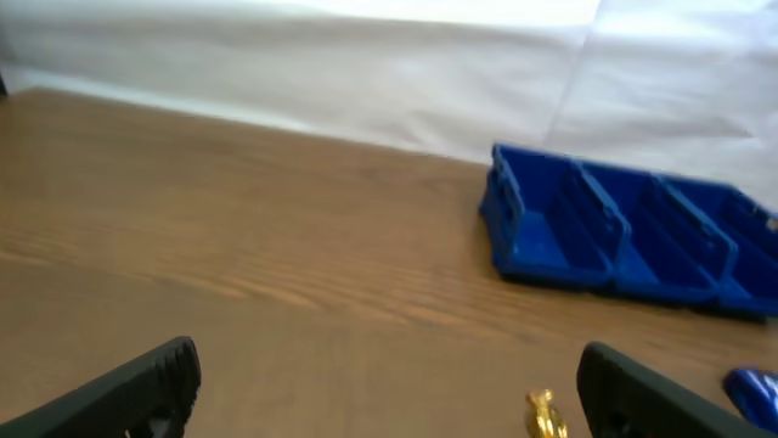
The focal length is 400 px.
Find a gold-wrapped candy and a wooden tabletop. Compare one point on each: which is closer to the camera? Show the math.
Gold-wrapped candy: pixel (543, 417), depth ≈ 25.8 cm
Wooden tabletop: pixel (243, 243), depth ≈ 37.3 cm
Comparison: 25.8 < 37.3
Closer to the camera: gold-wrapped candy
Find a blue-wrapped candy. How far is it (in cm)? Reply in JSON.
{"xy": [753, 392], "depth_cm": 29.0}
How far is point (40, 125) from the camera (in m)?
0.499
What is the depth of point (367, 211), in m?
0.453
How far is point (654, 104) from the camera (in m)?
0.533
